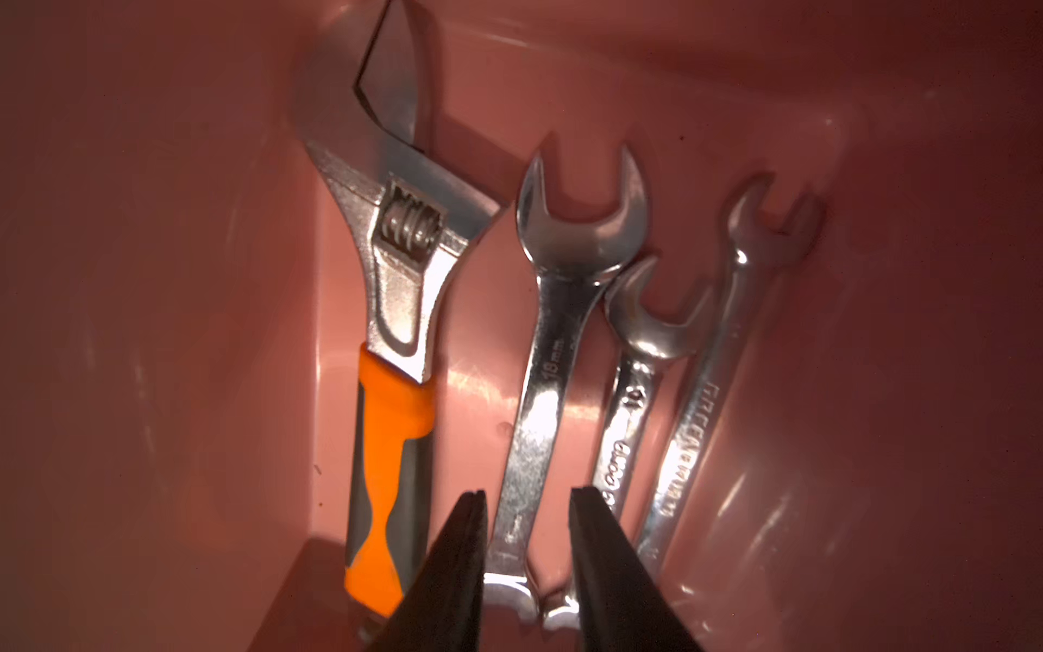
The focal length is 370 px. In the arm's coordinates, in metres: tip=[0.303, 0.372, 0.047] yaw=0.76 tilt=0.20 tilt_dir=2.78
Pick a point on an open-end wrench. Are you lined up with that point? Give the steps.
Open-end wrench: at (577, 254)
Where the gripper would land: (540, 459)
Error right in the picture ≈ 0.008 m
Error up in the picture ≈ 0.064 m
Picture right, in the arm's axes = (cos(yaw), sin(yaw)) = (cos(0.76), sin(0.76)) = (0.725, 0.689)
Picture up, in the arm's axes = (-sin(yaw), cos(yaw)) = (-0.689, 0.725)
Move = error right × picture right + error up × picture up = 0.008 × (0.725, 0.689) + 0.064 × (-0.689, 0.725) = (-0.038, 0.052) m
Goal = tip + move = (0.303, 0.372) + (-0.038, 0.052) = (0.265, 0.424) m
Distance to move = √((-0.038)² + 0.052²) = 0.064 m
Lined up (within 0.02 m)? 0.064 ≥ 0.02, so no
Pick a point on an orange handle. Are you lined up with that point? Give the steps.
Orange handle: at (389, 508)
Where the gripper would land: (540, 459)
Error right in the picture ≈ -0.046 m
Error up in the picture ≈ -0.010 m
Picture right, in the arm's axes = (cos(yaw), sin(yaw)) = (cos(0.76), sin(0.76)) = (0.725, 0.689)
Picture up, in the arm's axes = (-sin(yaw), cos(yaw)) = (-0.689, 0.725)
Move = error right × picture right + error up × picture up = -0.046 × (0.725, 0.689) + (-0.010) × (-0.689, 0.725) = (-0.026, -0.039) m
Goal = tip + move = (0.303, 0.372) + (-0.026, -0.039) = (0.277, 0.333) m
Distance to move = √((-0.026)² + (-0.039)²) = 0.047 m
Lined up (within 0.02 m)? 0.047 ≥ 0.02, so no
